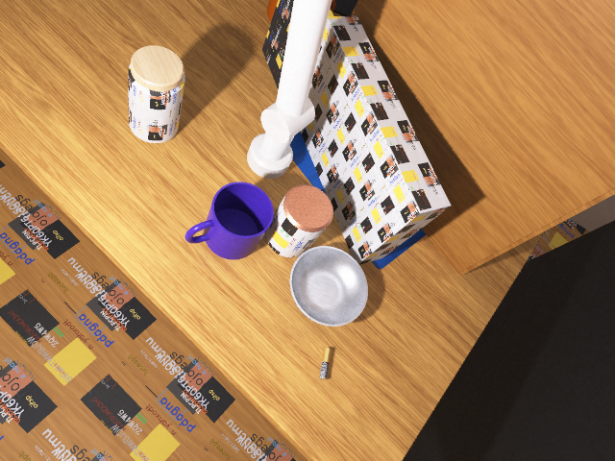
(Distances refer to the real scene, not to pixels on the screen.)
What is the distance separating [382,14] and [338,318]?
1.473ft

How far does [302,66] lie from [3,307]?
3.490ft

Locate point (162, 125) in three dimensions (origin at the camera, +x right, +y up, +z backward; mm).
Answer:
(-214, 156, -707)

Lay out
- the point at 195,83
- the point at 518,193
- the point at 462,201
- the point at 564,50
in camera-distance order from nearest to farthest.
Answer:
the point at 564,50 → the point at 518,193 → the point at 462,201 → the point at 195,83

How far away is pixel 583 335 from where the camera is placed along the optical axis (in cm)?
106.7

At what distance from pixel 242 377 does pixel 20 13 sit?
2.210ft

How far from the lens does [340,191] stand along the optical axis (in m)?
0.769

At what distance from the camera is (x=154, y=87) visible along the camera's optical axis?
24.94 inches

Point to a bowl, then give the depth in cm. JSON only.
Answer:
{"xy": [329, 286], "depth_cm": 74.3}

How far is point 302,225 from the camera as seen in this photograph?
64.9cm

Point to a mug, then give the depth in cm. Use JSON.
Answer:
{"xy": [238, 218], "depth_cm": 74.0}

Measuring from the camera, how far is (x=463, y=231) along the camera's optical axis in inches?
30.72

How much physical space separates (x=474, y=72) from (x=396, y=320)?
384mm

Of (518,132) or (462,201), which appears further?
(462,201)

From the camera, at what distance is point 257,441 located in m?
1.279

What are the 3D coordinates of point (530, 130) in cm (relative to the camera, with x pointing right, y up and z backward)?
(28.5, 12.8, -60.8)

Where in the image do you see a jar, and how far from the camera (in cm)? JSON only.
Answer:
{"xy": [155, 93], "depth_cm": 64.3}

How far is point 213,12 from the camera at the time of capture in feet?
2.955

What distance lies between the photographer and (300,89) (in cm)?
62.8

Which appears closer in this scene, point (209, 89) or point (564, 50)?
point (564, 50)

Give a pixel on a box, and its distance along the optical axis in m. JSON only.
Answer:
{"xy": [367, 147], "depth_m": 0.676}
